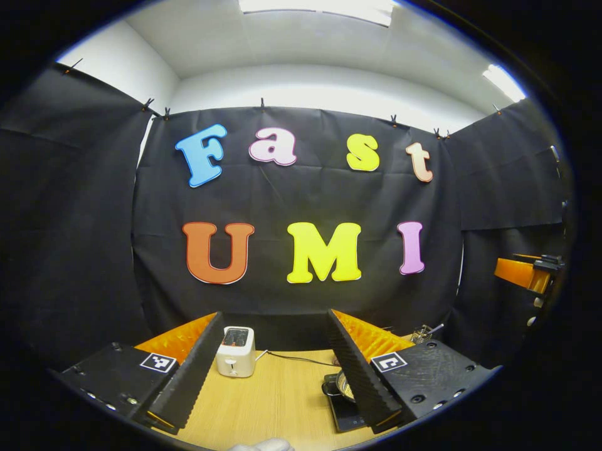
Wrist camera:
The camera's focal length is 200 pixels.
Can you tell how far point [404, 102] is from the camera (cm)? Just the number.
123.9
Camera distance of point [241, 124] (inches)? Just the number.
34.7
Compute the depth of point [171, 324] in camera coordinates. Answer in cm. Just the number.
68.4
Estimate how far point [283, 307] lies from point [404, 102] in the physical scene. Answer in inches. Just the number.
76.1
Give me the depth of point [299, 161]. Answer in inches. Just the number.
36.3
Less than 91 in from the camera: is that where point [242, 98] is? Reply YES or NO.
YES
